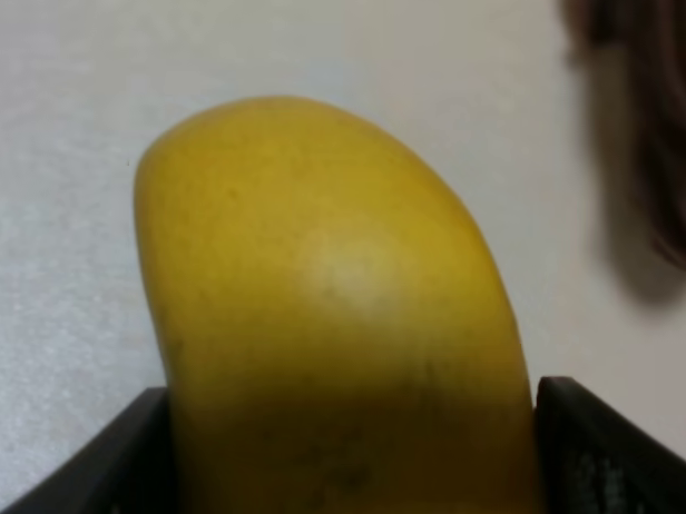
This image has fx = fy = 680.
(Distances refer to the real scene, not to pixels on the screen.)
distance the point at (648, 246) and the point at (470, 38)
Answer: Around 90 mm.
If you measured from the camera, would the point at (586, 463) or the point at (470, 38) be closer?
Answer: The point at (586, 463), it seems.
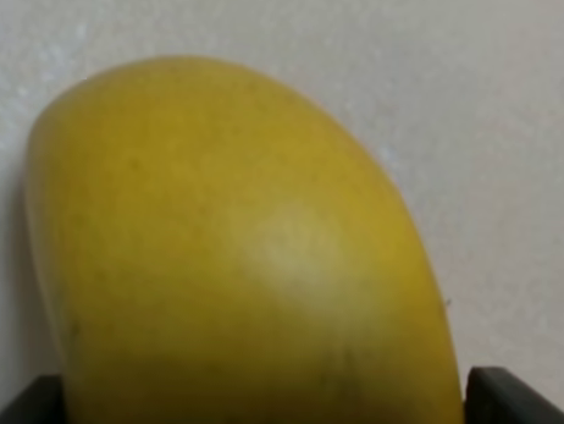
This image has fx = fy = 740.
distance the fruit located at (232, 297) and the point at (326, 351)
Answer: Around 13 mm.
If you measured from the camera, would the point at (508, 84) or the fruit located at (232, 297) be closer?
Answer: The fruit located at (232, 297), it seems.
